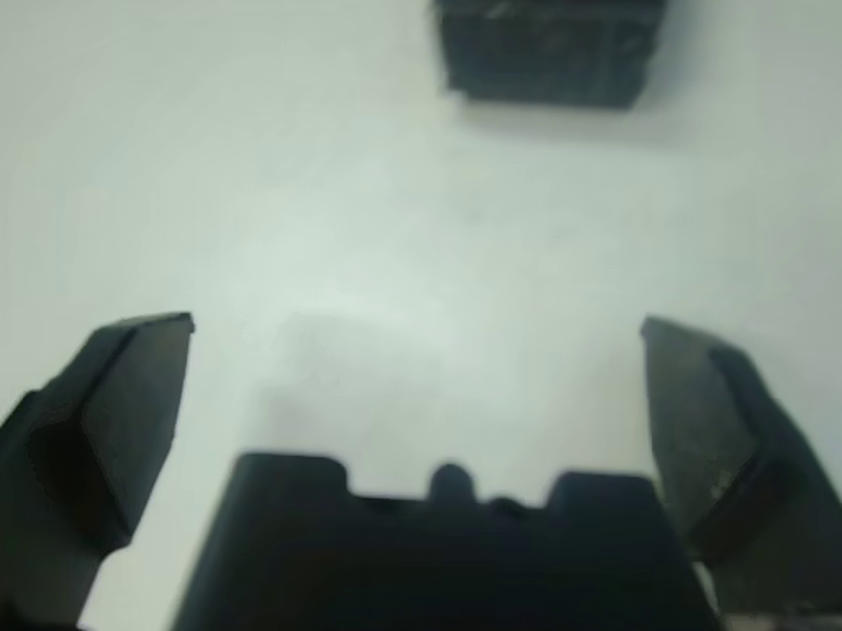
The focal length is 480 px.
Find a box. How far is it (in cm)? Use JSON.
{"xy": [549, 35], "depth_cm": 12.2}
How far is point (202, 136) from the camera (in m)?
0.164
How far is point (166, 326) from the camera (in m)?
0.097
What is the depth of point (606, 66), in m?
0.124
